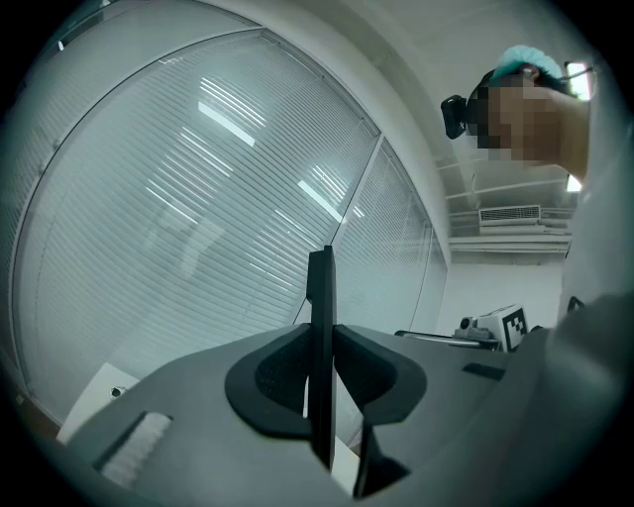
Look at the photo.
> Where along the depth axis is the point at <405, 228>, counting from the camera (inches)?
39.1 inches or so.
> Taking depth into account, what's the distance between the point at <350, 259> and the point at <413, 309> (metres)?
roughly 0.888 metres
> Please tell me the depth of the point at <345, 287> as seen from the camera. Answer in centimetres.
It's 65.5 centimetres away.
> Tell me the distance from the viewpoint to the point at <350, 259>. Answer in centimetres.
Close to 67.0 centimetres.
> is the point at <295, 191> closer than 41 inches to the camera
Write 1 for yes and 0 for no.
1
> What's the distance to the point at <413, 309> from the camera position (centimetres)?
Around 108.5 centimetres.
